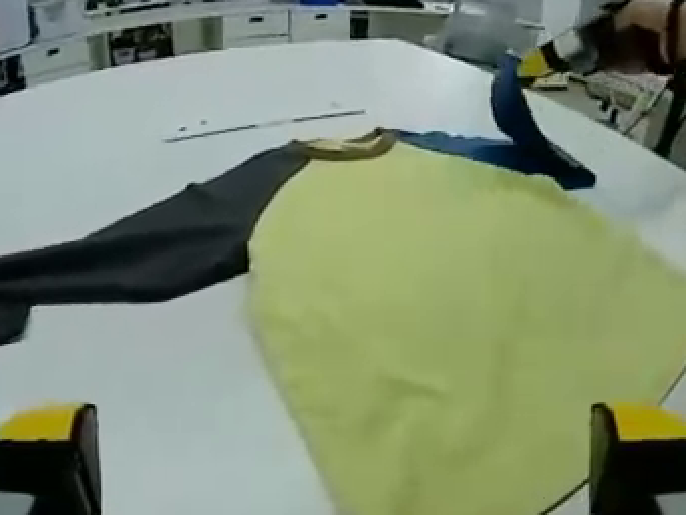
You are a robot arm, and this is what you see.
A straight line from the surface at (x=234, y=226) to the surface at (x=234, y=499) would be 22.5 centimetres long.
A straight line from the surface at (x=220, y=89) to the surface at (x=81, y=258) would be 49.3 centimetres long.
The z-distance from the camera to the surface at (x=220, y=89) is 68.5 centimetres.
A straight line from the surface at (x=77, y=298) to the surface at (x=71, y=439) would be 23.8 centimetres long.
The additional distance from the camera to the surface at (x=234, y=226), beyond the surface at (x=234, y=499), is 16.9 centimetres.
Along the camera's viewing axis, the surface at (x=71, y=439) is 7.6 centimetres out.
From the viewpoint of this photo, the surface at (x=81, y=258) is 29.2 centimetres away.
